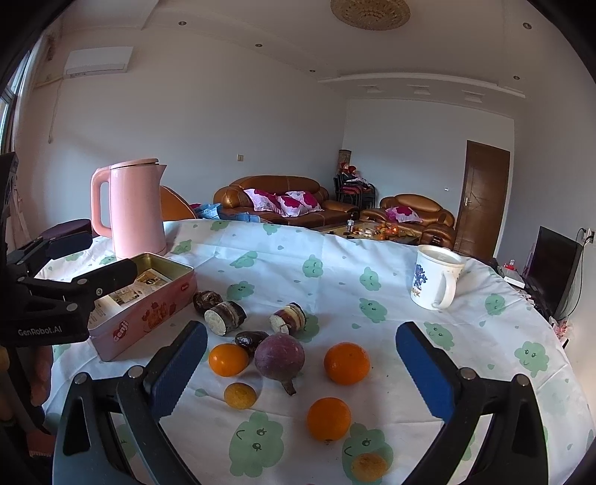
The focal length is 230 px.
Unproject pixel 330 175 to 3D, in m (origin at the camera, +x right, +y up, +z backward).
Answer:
(0.615, 1.662, -4.425)

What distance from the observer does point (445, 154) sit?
323.4 centimetres

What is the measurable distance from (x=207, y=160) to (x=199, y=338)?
2.92 metres

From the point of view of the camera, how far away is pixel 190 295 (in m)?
0.32

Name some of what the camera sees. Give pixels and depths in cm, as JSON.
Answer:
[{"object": "cloud-print tablecloth", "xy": [335, 261], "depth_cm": 48.4}, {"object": "white mug", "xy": [436, 278], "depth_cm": 33.5}, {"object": "purple round fruit", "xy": [279, 357], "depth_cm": 19.1}]

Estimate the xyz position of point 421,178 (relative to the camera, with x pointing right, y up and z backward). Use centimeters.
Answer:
(223.2, 145.4, -364.8)

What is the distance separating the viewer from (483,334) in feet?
0.88

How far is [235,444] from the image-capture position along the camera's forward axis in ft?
0.45

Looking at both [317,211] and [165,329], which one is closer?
[165,329]

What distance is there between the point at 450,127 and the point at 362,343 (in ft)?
14.92

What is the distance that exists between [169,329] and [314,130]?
4.24m

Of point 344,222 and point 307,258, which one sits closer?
point 307,258

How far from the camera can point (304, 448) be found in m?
0.14

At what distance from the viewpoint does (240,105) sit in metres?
2.54

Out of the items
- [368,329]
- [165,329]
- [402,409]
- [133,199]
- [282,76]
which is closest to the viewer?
[402,409]

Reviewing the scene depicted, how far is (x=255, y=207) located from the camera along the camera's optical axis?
8.195 ft

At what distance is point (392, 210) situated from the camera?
130.87 inches

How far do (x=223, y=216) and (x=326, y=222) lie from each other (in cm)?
173.9
